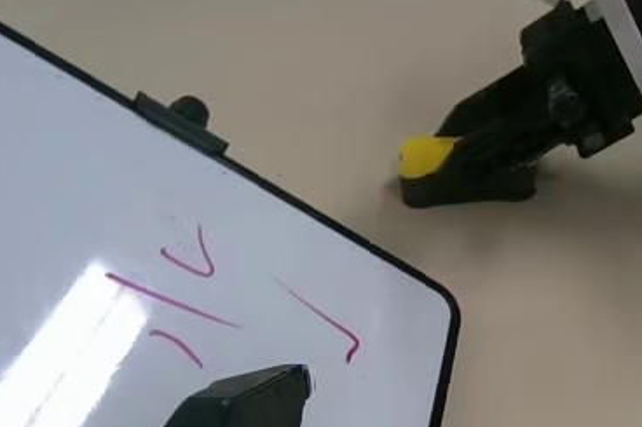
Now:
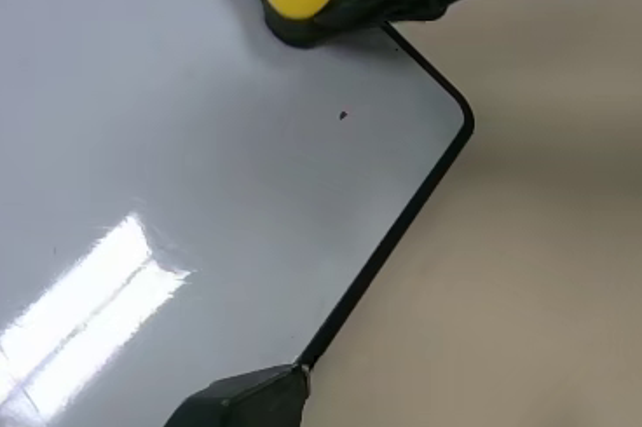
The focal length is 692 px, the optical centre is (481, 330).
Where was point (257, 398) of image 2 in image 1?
on the gripper
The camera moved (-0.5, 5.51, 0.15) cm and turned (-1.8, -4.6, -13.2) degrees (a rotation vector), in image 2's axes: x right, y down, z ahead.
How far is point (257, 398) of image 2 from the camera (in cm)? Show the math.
In image 1: it moves with the camera, so can't triangulate
Depth by eye ≈ 8.1 cm
